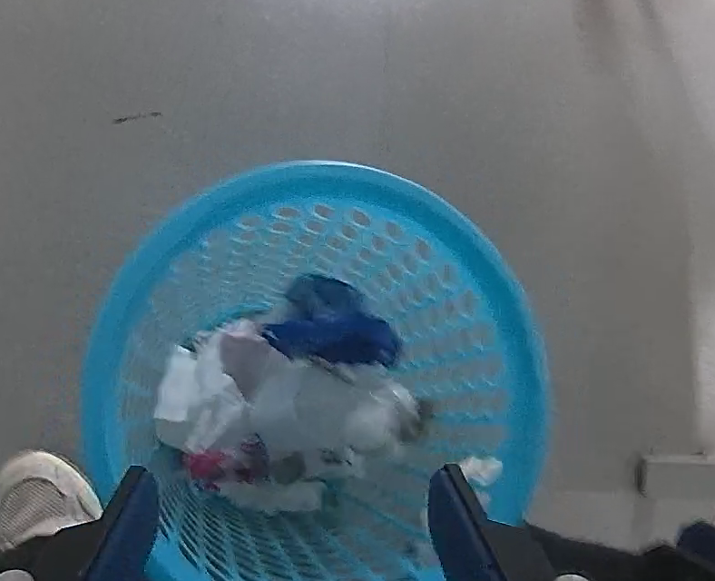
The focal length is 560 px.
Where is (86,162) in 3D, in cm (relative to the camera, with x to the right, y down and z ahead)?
(-26.5, -13.3, 50.1)

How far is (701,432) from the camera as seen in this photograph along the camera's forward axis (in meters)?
0.713

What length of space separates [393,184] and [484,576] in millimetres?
262

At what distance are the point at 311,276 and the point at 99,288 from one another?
20.9cm

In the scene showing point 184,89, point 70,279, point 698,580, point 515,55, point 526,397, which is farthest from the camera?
point 515,55

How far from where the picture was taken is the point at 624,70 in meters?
0.820

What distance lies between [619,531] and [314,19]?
2.451 ft

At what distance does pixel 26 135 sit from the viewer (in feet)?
1.589

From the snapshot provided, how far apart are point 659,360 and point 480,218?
0.338 meters

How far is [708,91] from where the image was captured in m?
0.926

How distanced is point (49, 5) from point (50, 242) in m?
0.304

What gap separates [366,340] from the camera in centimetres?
41.5

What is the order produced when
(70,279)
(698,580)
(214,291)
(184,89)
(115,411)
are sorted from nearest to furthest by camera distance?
(698,580), (115,411), (214,291), (70,279), (184,89)

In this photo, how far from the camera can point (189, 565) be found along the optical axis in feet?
0.843

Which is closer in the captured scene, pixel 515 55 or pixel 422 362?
pixel 422 362

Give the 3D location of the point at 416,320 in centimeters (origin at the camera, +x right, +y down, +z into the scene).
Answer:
(4.4, 2.2, 41.5)

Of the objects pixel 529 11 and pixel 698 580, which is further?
pixel 529 11

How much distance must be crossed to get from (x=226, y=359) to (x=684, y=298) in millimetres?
680

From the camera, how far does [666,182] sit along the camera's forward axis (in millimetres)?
789

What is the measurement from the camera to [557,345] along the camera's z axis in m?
0.639

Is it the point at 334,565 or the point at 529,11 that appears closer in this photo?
the point at 334,565

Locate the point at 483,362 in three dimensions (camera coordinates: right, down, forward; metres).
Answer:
(0.084, 0.046, 0.362)

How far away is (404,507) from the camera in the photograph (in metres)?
0.388
